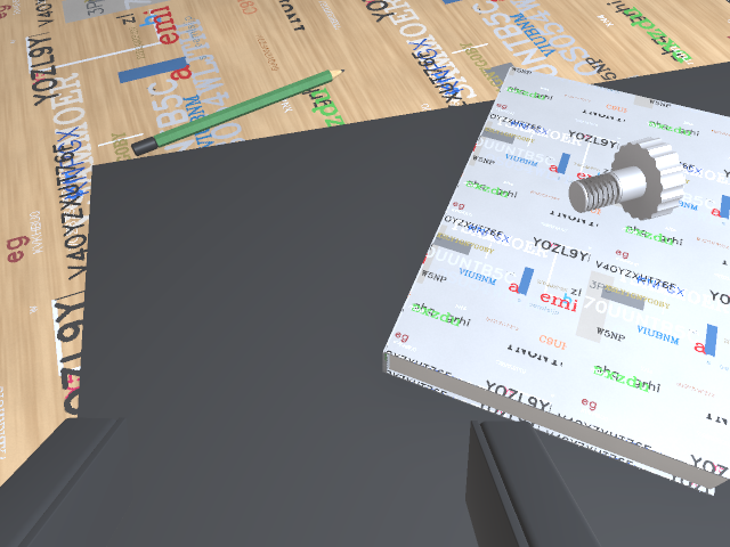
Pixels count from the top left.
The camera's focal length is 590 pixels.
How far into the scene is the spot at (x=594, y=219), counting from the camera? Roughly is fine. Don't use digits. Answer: Thirty centimetres
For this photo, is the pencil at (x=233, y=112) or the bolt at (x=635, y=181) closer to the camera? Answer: The bolt
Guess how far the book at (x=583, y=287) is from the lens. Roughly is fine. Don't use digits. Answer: Twenty-seven centimetres
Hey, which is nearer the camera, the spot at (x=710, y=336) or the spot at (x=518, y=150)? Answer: The spot at (x=710, y=336)
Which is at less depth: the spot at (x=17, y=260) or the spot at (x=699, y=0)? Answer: The spot at (x=17, y=260)
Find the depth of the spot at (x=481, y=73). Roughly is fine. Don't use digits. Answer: Forty centimetres
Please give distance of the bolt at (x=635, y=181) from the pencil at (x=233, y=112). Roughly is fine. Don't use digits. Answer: Twenty-four centimetres
